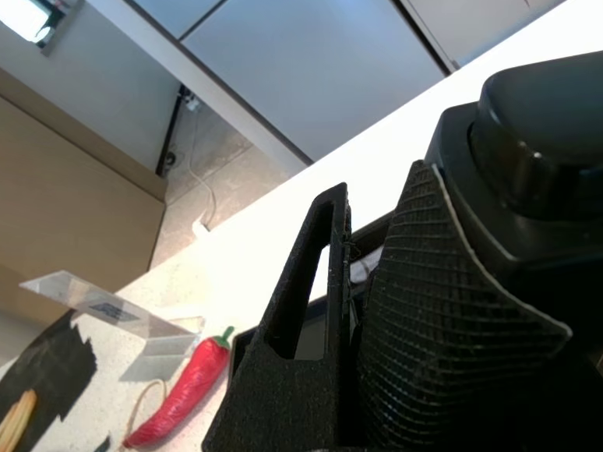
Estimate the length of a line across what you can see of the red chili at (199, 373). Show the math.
Actual size: about 14.2 cm
Opposite edges: (143, 445), (232, 331)
Size in the image = sqrt((232 - 143)^2 + (445 - 331)^2) = 145 px
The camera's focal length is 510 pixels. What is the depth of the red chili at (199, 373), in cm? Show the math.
Distance = focal length * actual size / size in the image = 510 * 14.2 / 145 = 49.9 cm
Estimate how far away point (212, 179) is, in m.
2.95
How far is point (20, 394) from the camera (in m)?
0.78
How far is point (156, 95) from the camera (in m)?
3.94
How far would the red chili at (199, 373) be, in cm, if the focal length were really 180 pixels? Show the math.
Distance = focal length * actual size / size in the image = 180 * 14.2 / 145 = 17.6 cm
